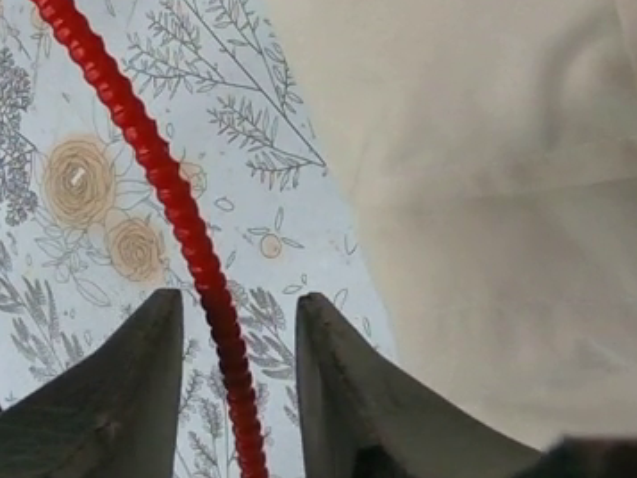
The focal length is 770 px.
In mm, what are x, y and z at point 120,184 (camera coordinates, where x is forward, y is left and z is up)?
(327, 86, 24)

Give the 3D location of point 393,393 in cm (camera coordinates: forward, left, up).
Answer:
(9.5, -0.9, -1.9)

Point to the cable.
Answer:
[70,27]

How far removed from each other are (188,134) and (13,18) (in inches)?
4.33

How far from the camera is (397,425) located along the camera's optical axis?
85 millimetres

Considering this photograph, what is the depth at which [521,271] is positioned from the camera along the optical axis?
8.91 inches

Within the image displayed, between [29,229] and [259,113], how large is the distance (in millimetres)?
130

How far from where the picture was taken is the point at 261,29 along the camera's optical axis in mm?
297

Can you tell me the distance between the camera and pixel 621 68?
18.9cm

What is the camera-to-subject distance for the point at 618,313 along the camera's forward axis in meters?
0.217

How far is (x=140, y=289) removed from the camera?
0.329 meters

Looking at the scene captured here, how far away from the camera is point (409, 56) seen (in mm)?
215

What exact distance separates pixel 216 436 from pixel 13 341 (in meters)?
0.115

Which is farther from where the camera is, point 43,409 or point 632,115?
point 632,115

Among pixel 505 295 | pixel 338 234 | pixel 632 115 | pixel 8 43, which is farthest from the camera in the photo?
pixel 8 43

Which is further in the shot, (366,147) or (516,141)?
(366,147)

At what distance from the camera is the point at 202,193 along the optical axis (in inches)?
12.28
